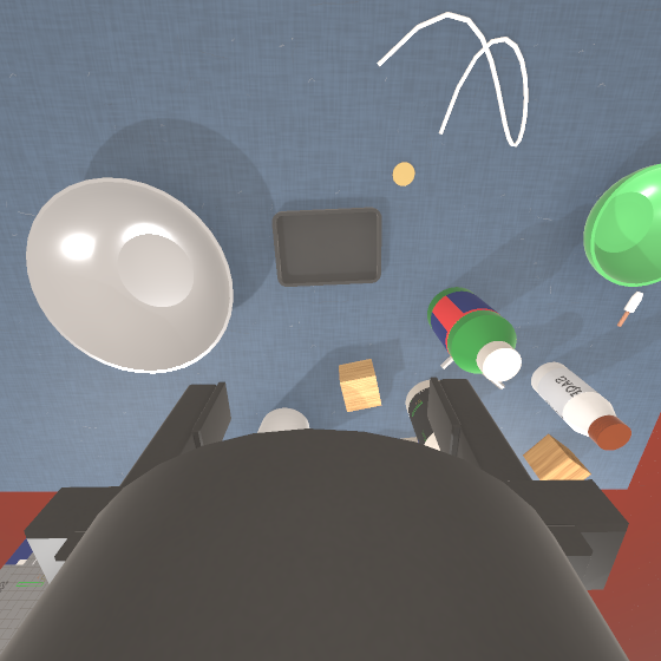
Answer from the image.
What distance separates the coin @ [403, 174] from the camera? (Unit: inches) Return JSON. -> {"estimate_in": 13.4}
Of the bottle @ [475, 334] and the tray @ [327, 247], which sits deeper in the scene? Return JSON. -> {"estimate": "tray"}
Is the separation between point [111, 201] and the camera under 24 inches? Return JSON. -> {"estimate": true}
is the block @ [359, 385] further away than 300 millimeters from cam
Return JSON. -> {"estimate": true}
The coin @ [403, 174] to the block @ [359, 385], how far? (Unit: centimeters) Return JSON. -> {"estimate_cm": 21.0}
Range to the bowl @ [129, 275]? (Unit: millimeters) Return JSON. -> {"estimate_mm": 373}
